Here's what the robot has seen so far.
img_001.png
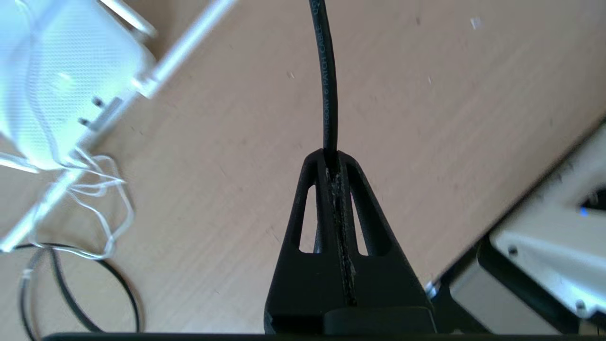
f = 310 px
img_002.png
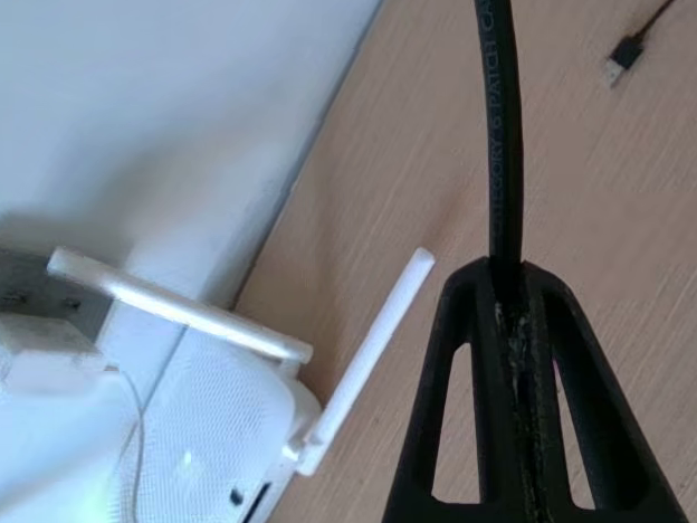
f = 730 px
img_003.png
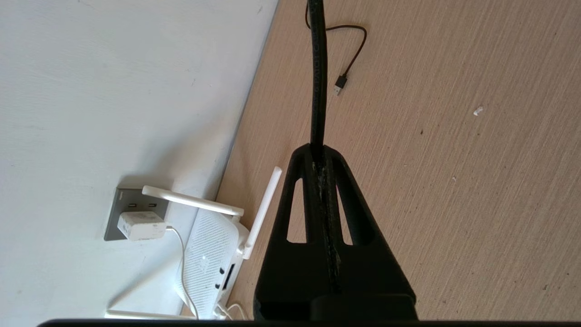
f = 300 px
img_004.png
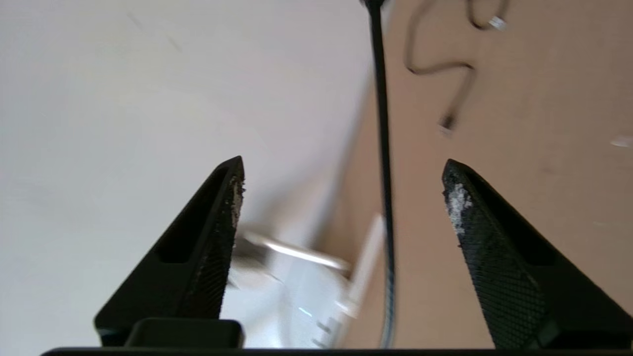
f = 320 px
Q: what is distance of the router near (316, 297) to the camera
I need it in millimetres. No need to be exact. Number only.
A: 523
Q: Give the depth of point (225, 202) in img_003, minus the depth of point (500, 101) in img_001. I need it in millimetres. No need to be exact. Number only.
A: 205
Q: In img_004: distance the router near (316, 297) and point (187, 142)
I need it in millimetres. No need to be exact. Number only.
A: 311
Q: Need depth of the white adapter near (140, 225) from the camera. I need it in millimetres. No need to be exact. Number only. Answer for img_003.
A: 433
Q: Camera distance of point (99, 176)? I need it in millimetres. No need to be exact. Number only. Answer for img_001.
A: 384
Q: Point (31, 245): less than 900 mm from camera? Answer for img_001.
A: yes
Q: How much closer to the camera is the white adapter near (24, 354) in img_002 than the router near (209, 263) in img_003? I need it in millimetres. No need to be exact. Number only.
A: 98
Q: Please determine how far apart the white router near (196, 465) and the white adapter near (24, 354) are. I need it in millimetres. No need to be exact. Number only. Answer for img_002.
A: 138
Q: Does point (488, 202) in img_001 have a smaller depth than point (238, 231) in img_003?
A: yes
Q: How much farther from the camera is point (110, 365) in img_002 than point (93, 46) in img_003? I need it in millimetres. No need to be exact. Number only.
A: 96
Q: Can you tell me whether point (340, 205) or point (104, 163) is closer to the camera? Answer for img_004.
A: point (104, 163)
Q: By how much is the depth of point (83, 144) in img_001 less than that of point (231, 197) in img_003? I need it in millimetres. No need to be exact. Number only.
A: 183
